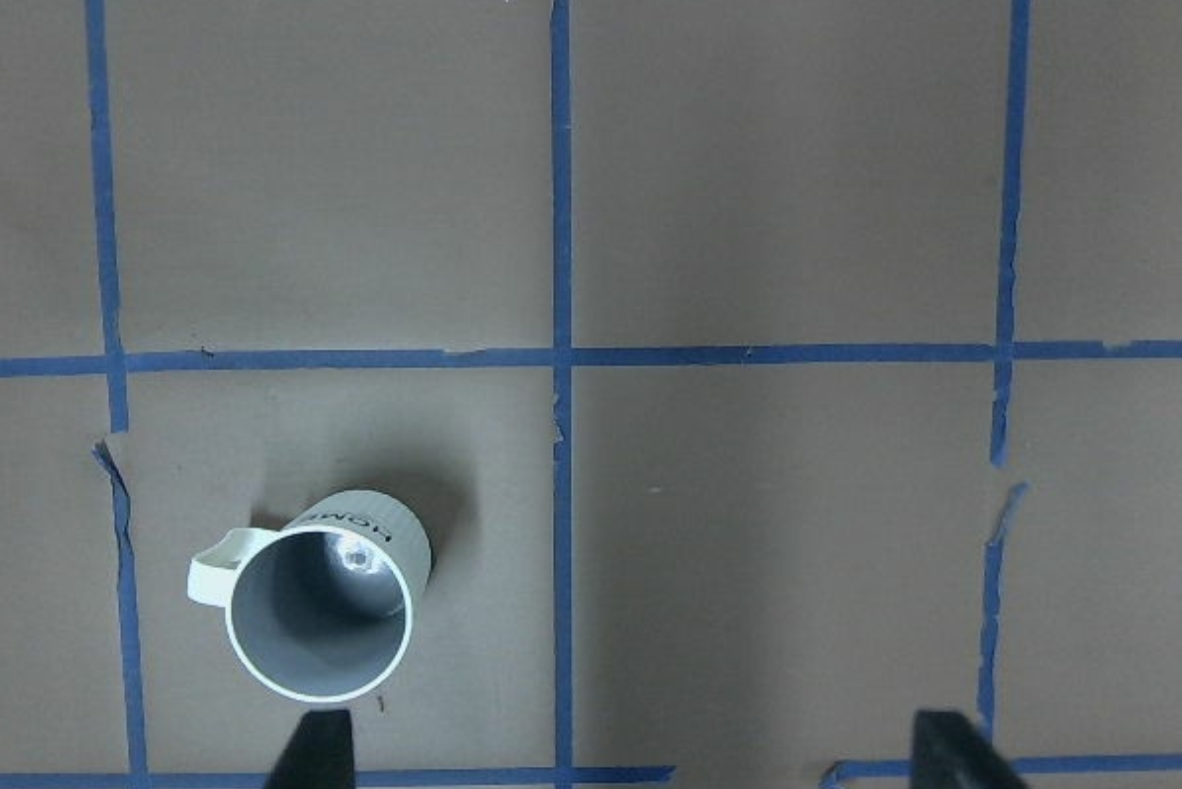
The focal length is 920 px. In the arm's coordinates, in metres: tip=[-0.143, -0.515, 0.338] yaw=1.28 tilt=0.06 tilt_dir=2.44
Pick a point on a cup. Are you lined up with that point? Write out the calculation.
Cup: at (325, 610)
Spot straight below the gripper: (569, 471)
Offset right in the picture ≈ -0.136 m
Offset up in the picture ≈ -0.072 m
Picture right, in the arm's axes = (cos(yaw), sin(yaw)) = (cos(1.28), sin(1.28)) = (0.287, 0.958)
Picture up, in the arm's axes = (-sin(yaw), cos(yaw)) = (-0.958, 0.287)
Move = offset right × picture right + offset up × picture up = -0.136 × (0.287, 0.958) + (-0.072) × (-0.958, 0.287) = (0.030, -0.151) m
Goal = tip + move = (-0.143, -0.515) + (0.030, -0.151) = (-0.113, -0.666) m
Distance to move = √(0.030² + (-0.151)²) = 0.154 m
Lined up (within 0.02 m)? 0.154 ≥ 0.02, so no
